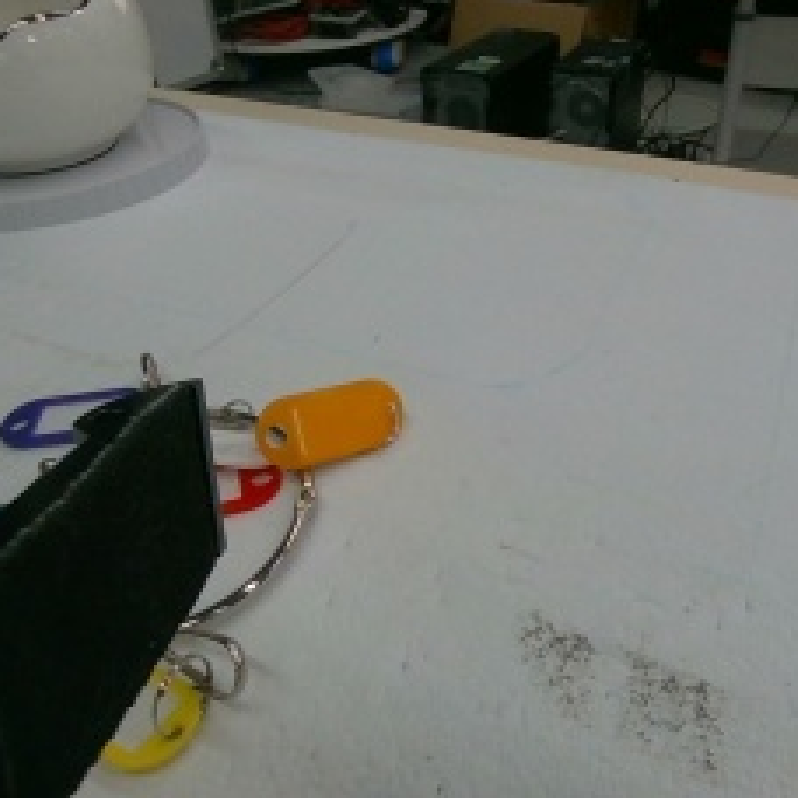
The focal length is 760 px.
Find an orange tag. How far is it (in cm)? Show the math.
Pixel: (323, 425)
Opposite edges: (261, 442), (400, 407)
Apparent span = √((400 − 261)² + (442 − 407)²) = 143 px
Real span ≈ 4.3 cm
Distance = focal length × real span / apparent span = 760 × 4.3 / 143 = 22.9 cm
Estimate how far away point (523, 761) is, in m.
0.163
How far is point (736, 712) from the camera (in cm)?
17.1
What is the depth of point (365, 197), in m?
0.392
